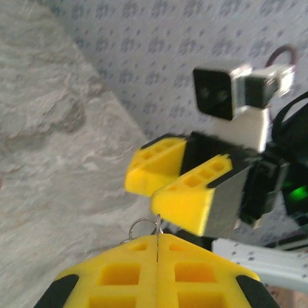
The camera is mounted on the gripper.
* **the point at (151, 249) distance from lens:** 3.0 in
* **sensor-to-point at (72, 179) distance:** 19.4 in
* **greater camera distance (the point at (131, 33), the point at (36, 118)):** The point at (131, 33)
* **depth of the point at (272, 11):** 20.9 in
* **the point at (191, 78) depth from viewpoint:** 26.1 in
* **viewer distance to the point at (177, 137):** 8.9 in
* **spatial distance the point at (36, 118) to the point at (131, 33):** 14.2 in
